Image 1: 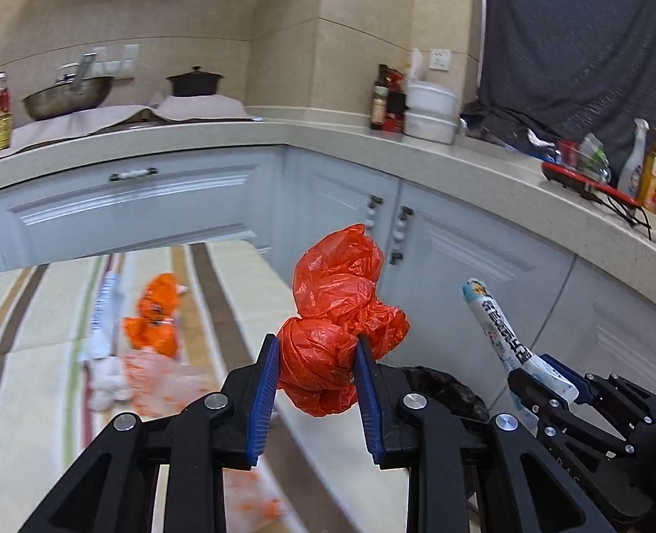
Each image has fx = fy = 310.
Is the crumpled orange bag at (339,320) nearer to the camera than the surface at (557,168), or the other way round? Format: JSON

{"answer": "crumpled orange bag at (339,320)"}

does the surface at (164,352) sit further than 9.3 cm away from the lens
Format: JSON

{"answer": true}

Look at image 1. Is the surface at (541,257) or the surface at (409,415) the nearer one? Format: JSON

{"answer": "surface at (409,415)"}

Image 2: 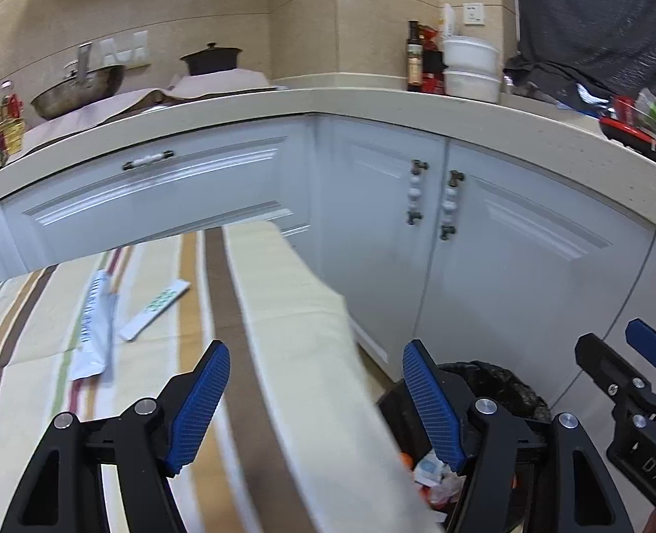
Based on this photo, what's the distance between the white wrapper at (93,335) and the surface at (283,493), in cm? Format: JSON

{"answer_cm": 19.9}

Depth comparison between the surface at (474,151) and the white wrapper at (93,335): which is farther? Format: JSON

{"answer": "surface at (474,151)"}

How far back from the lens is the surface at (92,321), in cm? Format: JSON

{"answer_cm": 20.8}

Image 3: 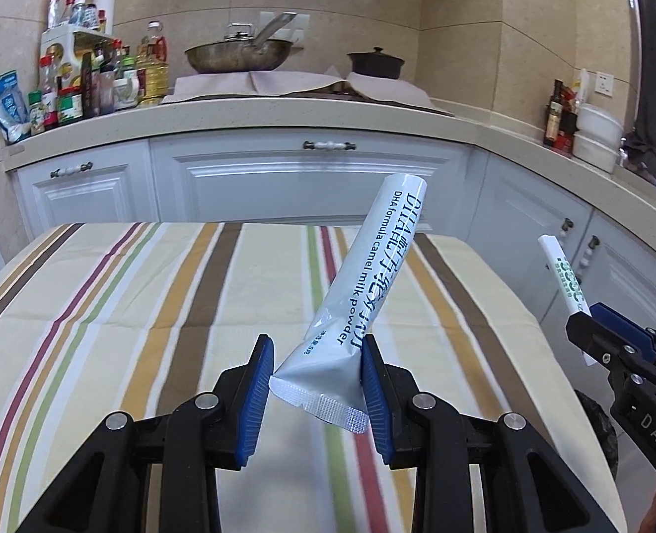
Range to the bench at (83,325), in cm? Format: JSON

{"answer_cm": 23.7}

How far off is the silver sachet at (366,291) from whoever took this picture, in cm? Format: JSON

{"answer_cm": 12.4}

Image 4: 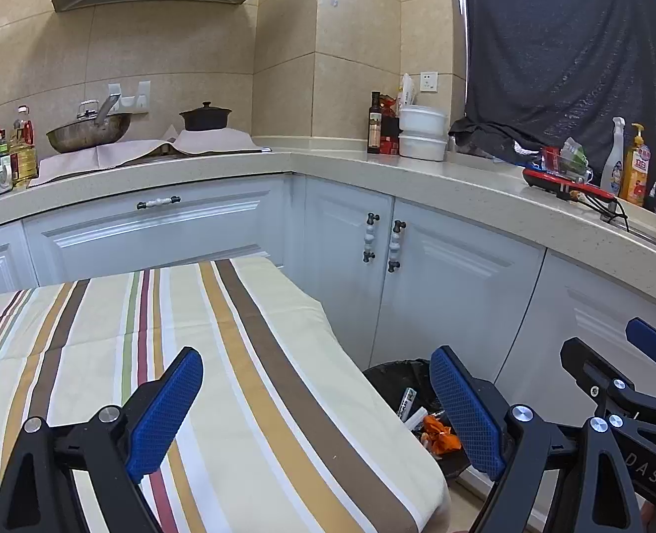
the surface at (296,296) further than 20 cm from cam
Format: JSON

{"answer": true}

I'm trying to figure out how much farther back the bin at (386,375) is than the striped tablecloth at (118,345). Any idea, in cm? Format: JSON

{"answer_cm": 25.2}

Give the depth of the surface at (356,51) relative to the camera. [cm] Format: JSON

{"answer_cm": 94.8}

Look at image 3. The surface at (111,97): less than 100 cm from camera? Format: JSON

{"answer": true}

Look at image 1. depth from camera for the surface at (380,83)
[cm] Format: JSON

{"answer_cm": 86.2}

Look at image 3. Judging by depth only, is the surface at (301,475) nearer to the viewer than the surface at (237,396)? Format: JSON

{"answer": false}

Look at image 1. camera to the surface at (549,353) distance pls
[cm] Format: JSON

{"answer_cm": 37.9}

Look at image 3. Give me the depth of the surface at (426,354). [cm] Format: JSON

{"answer_cm": 26.1}

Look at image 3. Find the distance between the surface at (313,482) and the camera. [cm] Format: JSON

{"answer_cm": 15.9}

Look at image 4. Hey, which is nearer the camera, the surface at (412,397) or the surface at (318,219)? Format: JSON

{"answer": "surface at (412,397)"}

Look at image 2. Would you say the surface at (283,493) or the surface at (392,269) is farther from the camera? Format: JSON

{"answer": "surface at (392,269)"}

